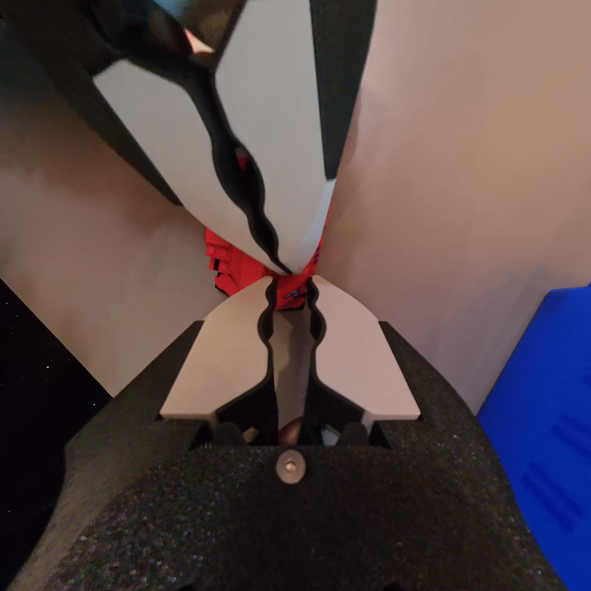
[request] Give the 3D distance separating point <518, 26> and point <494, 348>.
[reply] 184 millimeters
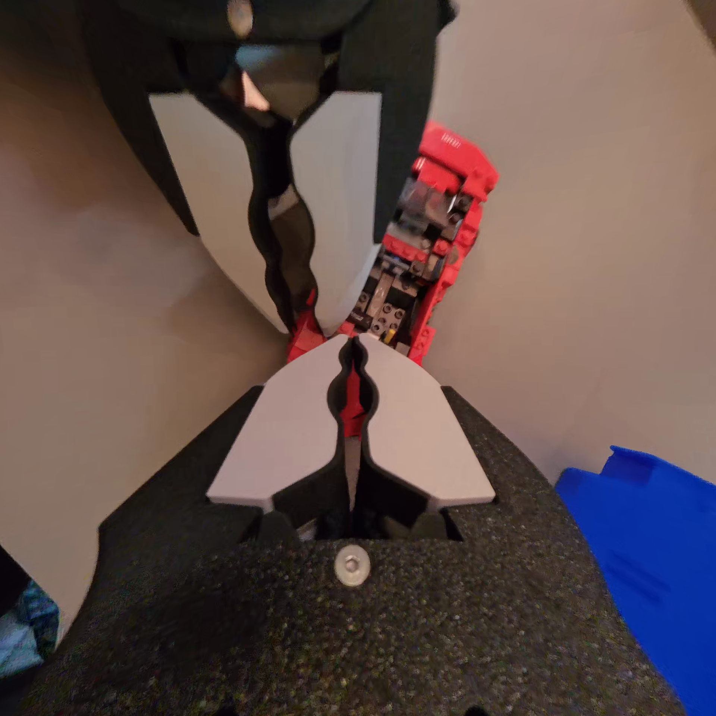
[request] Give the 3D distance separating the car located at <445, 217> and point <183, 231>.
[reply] 143 millimeters
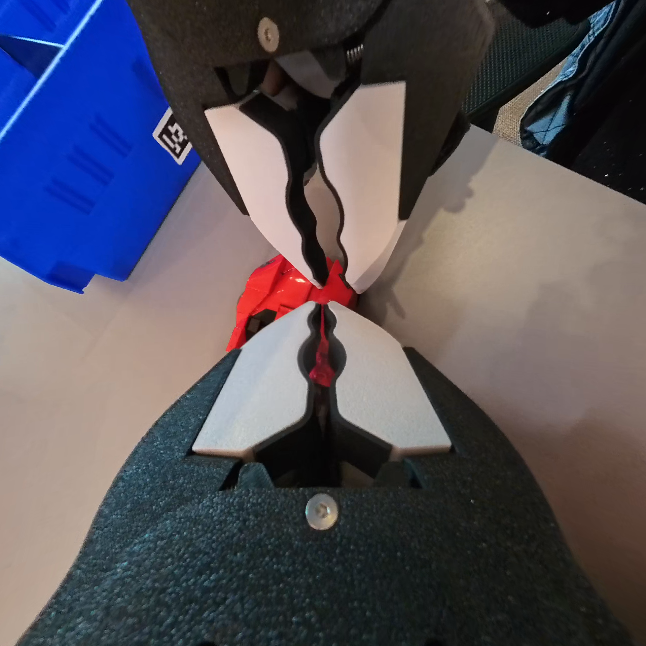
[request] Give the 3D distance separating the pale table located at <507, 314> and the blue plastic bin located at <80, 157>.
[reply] 269 millimeters
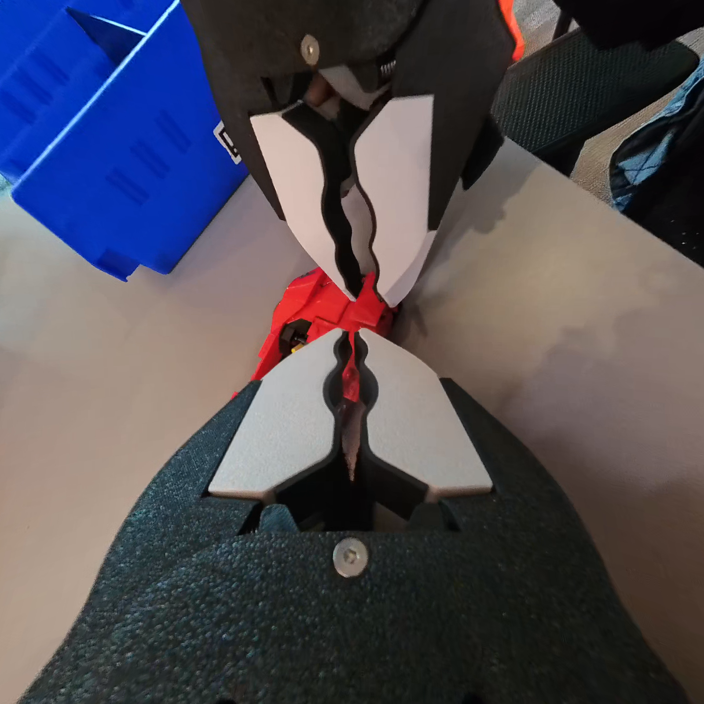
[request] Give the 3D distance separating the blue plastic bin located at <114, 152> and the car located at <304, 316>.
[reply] 149 millimeters
